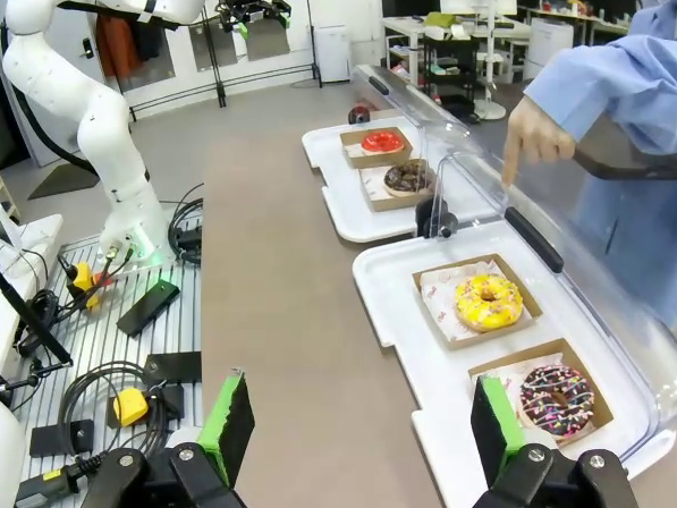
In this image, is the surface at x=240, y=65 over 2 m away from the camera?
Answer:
yes
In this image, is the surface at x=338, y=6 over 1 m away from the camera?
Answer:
yes
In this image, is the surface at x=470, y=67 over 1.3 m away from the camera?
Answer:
yes
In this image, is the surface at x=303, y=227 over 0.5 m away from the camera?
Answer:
yes
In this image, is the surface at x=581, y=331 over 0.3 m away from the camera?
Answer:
yes
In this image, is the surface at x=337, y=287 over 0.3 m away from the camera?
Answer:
yes
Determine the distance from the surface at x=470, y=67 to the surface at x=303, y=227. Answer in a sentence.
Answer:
Taking depth into account, the surface at x=470, y=67 and the surface at x=303, y=227 are 2.809 m apart.
